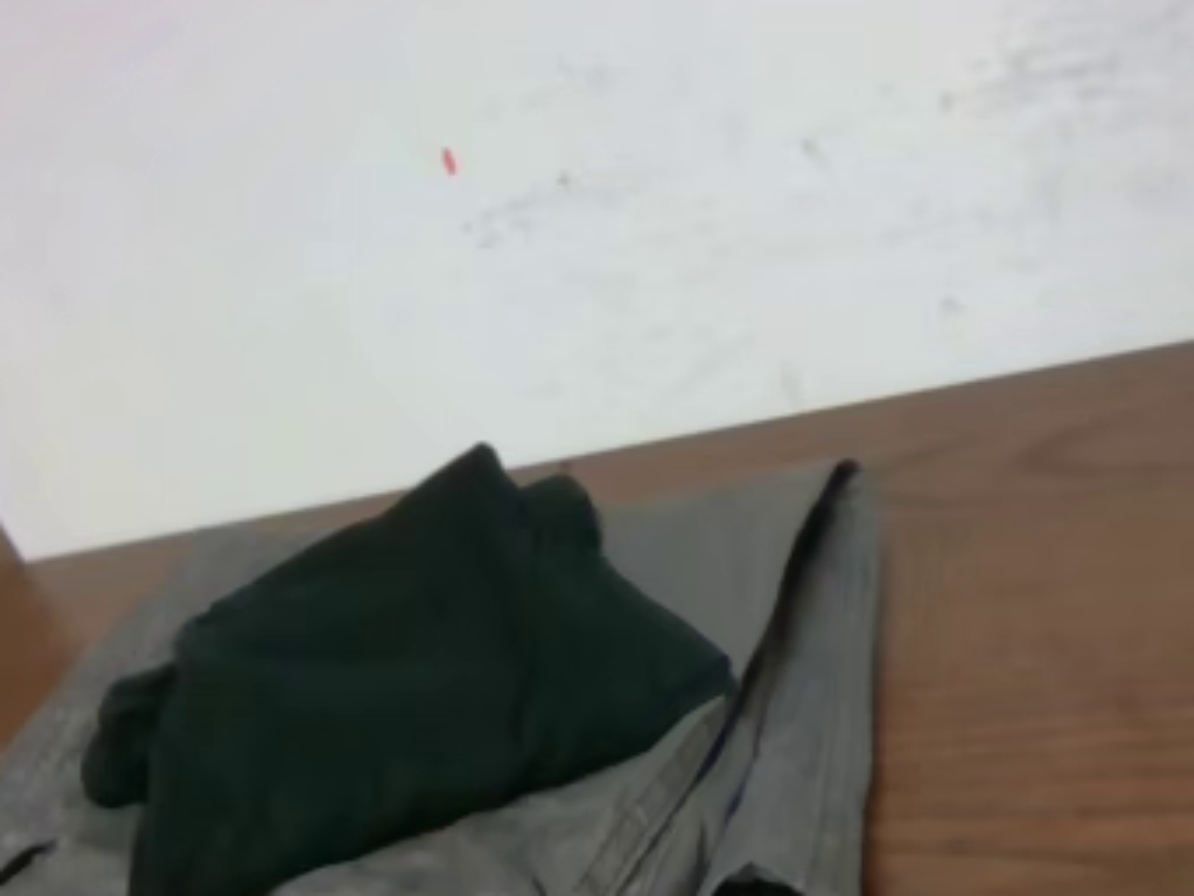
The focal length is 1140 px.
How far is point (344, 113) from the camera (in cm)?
53.6
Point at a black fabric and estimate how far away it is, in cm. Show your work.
Position in the image: (439, 666)
Opposite edges: (135, 849), (611, 568)
Apparent size = √((611 − 135)² + (849 − 568)²) = 553 px
Real size ≈ 15.7 cm
Depth = focal length × real size ÷ apparent size = 1140 × 15.7 ÷ 553 = 32.4 cm
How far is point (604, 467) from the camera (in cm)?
61.3
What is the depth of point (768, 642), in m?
0.373
